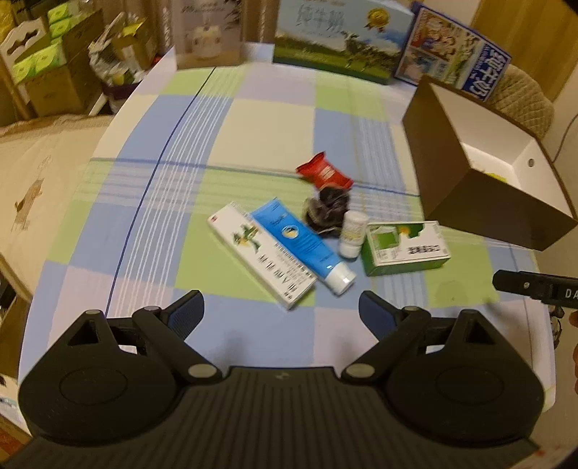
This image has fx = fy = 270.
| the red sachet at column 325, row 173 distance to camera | 0.34 m |
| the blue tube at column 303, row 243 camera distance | 0.30 m |
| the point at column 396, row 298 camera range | 0.29 m |
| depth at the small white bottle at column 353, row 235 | 0.28 m |
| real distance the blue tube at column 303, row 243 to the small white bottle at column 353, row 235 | 0.06 m |
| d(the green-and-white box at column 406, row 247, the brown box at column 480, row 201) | 0.14 m |
